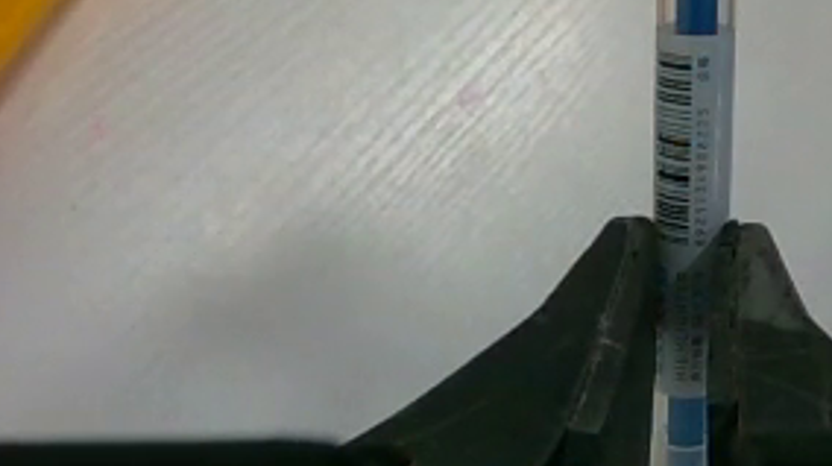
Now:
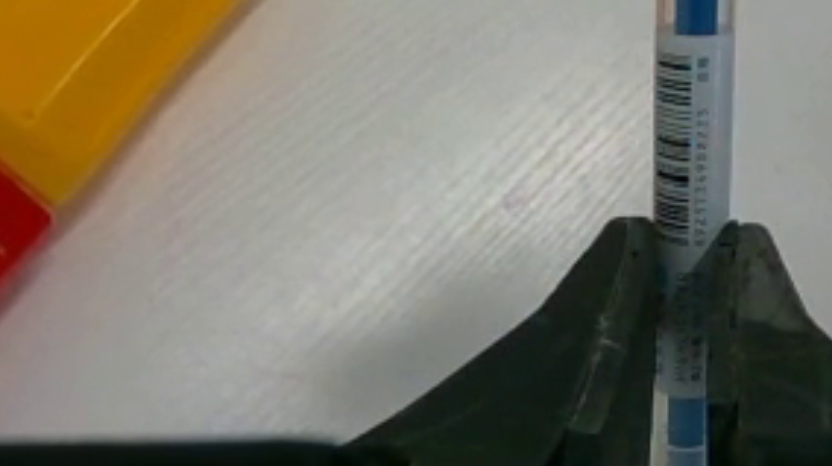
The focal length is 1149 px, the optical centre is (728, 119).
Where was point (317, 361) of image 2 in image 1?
[262, 270]
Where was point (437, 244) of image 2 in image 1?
[388, 144]
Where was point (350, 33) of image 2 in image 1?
out of view
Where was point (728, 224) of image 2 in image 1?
on the gripper
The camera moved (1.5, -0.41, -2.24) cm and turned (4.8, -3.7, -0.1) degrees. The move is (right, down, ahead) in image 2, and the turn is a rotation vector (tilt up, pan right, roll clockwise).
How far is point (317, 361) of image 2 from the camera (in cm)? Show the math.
Match in image 1: (262, 270)
Lens distortion: small
With the camera's turn undone = (262, 270) rotated by (-4.8, 3.7, 0.1) degrees = (340, 364)
Disparity in x = 340 - 317 = 23 px
Pixels from centre = 340 - 728 = -388 px
Depth = (focal length * move right - pixels from centre * move ahead) / disparity = (1149 * 1.5 - (-388) * (-2.24)) / 23 = (1723.5 - 869.12) / 23 = 854.38 / 23 = 37.1 cm
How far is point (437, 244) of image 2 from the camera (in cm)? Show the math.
Match in image 1: (388, 144)
Lens distortion: small
With the camera's turn undone = (388, 144) rotated by (-4.8, 3.7, 0.1) degrees = (466, 239)
Disparity in x = 466 - 437 = 29 px
Pixels from centre = 466 - 728 = -262 px
Depth = (focal length * move right - pixels from centre * move ahead) / disparity = (1149 * 1.5 - (-262) * (-2.24)) / 29 = (1723.5 - 586.88) / 29 = 1136.62 / 29 = 39.2 cm
